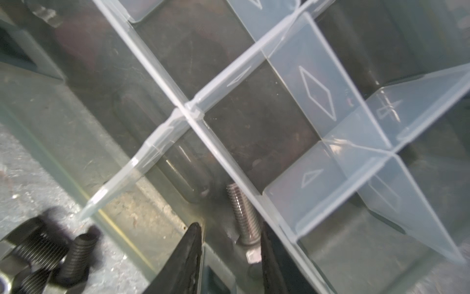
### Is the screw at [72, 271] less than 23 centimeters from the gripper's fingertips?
yes

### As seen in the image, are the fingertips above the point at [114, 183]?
no

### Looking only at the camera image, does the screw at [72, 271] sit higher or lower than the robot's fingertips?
lower

